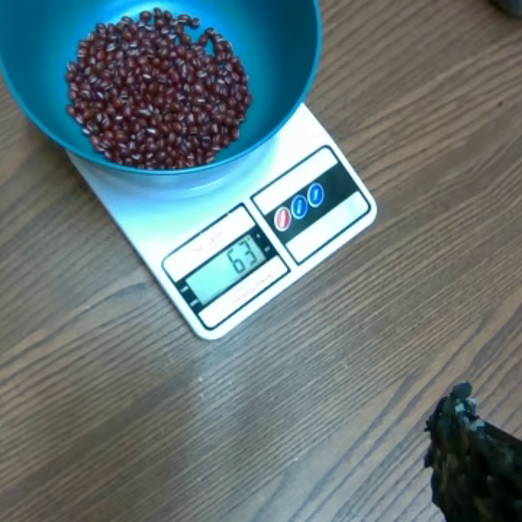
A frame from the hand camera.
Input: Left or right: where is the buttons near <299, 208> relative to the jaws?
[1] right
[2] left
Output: [1]
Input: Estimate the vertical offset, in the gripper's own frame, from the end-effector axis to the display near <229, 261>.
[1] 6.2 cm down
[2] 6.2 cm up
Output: [1]
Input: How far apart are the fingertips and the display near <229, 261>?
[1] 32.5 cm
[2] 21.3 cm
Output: [2]
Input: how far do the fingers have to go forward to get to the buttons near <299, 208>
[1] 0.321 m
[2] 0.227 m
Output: [2]
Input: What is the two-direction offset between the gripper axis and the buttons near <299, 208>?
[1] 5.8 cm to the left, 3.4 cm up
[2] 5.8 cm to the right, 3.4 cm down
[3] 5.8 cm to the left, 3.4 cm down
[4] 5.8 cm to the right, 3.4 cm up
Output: [2]
